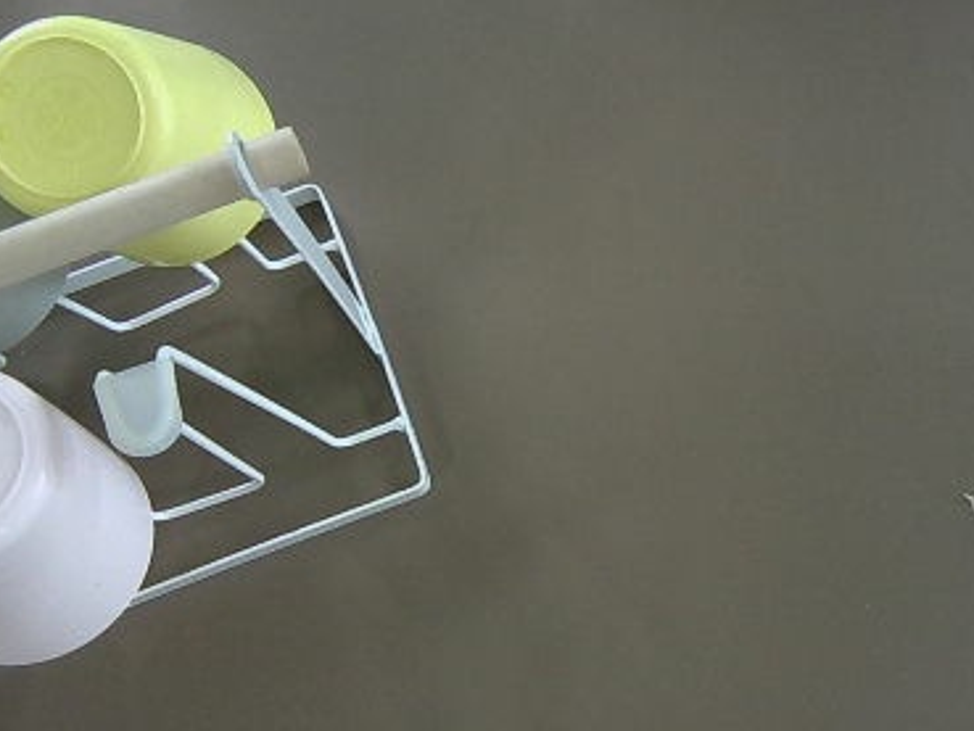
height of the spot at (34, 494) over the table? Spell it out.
One hundred fifty-four millimetres.
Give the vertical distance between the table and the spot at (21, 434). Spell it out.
One hundred fifty-six millimetres.
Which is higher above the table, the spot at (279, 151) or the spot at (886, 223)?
The spot at (279, 151).
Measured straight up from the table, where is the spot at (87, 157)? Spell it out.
One hundred fifty-seven millimetres.
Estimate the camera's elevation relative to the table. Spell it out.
Four hundred seventy-one millimetres.
